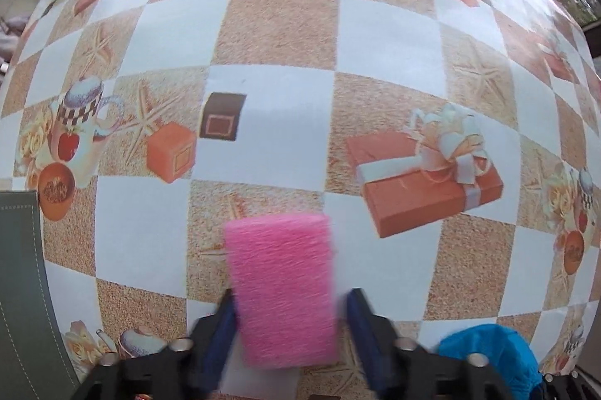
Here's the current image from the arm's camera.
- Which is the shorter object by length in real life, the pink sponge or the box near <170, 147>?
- the box
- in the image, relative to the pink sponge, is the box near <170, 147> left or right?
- left
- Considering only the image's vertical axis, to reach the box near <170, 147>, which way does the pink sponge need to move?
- up
